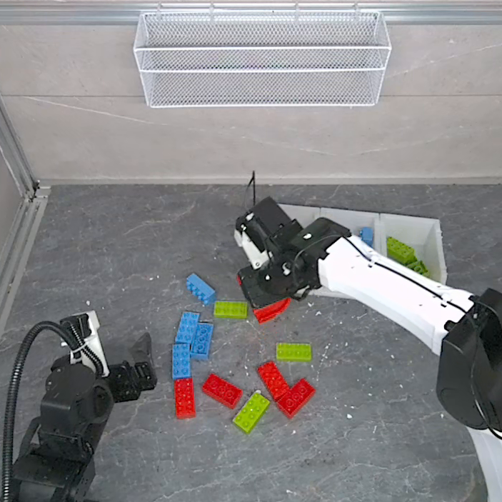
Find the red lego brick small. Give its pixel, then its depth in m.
(225, 392), 0.891 m
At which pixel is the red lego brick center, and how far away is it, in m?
(270, 373), 0.911 m
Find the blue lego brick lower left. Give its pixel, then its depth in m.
(182, 350), 0.939 m
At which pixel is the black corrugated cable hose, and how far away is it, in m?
(53, 324), 0.626 m
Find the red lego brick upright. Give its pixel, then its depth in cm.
(185, 391), 89.4 cm
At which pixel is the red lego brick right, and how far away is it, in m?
(295, 396), 0.887 m
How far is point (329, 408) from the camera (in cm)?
89.2
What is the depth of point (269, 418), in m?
0.88
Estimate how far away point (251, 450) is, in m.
0.85
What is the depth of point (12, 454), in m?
0.55
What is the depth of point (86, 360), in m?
0.68
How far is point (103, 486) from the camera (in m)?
0.81
